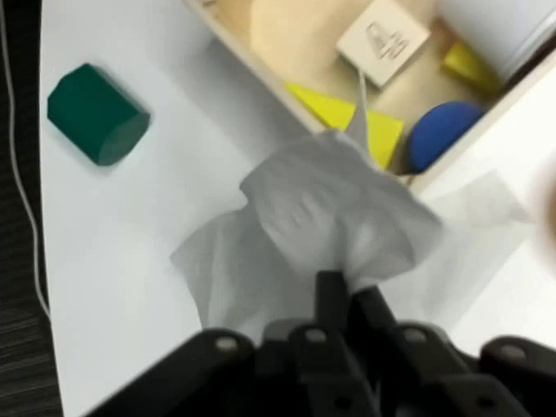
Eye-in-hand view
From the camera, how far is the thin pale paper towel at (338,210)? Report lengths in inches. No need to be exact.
Approximately 7 inches
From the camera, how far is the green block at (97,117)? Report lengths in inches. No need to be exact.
Approximately 12 inches
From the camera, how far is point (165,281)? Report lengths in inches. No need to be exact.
Approximately 13 inches
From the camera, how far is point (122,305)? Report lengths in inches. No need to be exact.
Approximately 13 inches
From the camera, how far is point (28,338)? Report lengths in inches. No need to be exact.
Approximately 46 inches
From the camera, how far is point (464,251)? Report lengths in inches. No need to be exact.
Approximately 7 inches
